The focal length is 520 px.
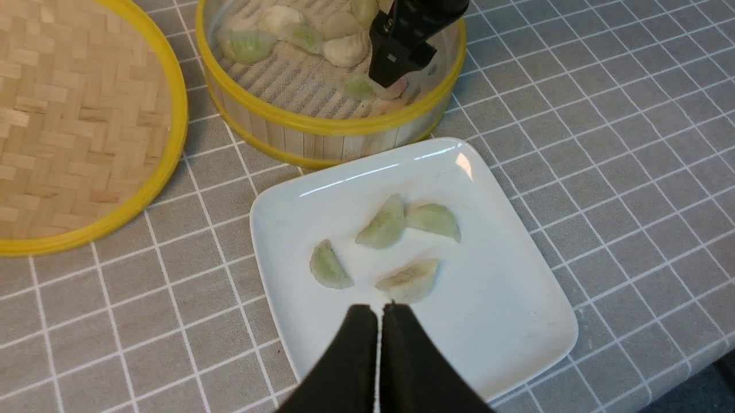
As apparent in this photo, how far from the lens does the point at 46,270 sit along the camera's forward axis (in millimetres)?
427

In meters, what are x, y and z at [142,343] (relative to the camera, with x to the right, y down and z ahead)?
(-0.179, 0.103, 0.409)

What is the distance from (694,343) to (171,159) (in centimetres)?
49.3

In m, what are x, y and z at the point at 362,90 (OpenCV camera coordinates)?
(-0.007, -0.120, 0.508)

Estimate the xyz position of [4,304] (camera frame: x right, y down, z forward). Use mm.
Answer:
(-289, 72, 411)

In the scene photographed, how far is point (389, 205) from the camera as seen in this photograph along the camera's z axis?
0.47 m

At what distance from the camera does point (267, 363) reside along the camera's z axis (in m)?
0.41

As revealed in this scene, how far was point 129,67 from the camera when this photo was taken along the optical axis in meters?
0.48

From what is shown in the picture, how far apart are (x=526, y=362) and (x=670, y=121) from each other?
1.124 feet

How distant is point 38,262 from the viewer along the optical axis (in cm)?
43.0

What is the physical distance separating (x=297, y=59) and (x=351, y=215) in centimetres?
17.4

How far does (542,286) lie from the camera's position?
1.489 ft

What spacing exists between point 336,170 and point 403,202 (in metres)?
0.07

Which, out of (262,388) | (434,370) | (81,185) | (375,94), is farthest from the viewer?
(375,94)

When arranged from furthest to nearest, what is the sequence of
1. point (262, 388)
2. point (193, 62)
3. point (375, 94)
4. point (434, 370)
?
point (193, 62) > point (375, 94) > point (262, 388) > point (434, 370)

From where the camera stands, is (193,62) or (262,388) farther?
(193,62)

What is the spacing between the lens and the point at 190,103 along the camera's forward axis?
1.708 feet

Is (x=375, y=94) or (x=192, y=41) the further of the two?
(x=192, y=41)

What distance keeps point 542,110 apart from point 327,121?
26.0cm

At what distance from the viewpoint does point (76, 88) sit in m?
0.48

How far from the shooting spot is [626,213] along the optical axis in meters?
0.52

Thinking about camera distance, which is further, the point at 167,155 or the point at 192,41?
the point at 192,41

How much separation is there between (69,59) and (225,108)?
14.9 cm
